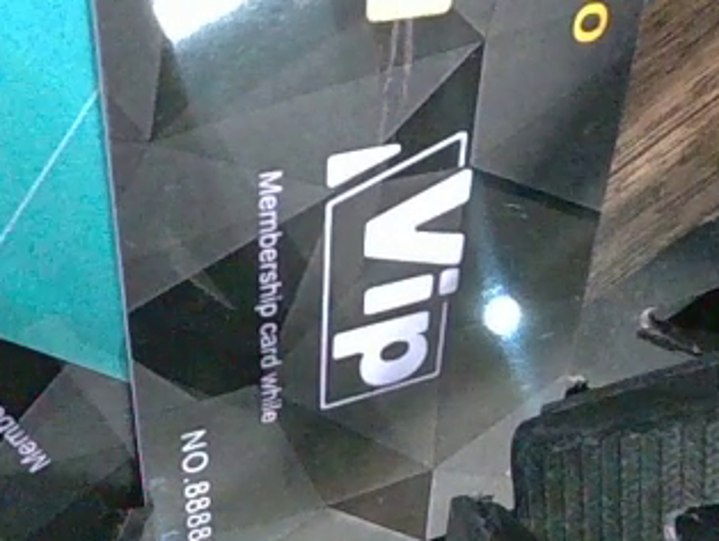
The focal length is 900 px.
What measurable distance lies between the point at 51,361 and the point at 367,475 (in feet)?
0.137

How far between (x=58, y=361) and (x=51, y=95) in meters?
0.025

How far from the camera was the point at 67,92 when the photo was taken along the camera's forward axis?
68mm

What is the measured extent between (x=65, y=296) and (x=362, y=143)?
3.0cm

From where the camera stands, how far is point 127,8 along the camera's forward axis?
2.65 inches

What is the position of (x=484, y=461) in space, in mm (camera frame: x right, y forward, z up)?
(15, 115, -24)

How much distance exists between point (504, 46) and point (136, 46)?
36mm

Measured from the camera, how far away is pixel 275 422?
0.312 feet

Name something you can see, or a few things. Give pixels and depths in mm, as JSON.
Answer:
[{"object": "black card", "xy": [360, 200], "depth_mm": 87}]

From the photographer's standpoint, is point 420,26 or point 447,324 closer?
point 420,26

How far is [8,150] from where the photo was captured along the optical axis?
0.068 metres

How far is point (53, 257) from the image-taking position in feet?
0.245

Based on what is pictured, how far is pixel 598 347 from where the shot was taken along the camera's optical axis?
0.384 ft

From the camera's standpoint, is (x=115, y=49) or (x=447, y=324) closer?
(x=115, y=49)

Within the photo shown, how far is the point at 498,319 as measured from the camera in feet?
0.341

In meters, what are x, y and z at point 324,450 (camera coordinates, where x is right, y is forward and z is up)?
(-0.004, 0.100, -0.020)

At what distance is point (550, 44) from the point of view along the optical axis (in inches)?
3.47
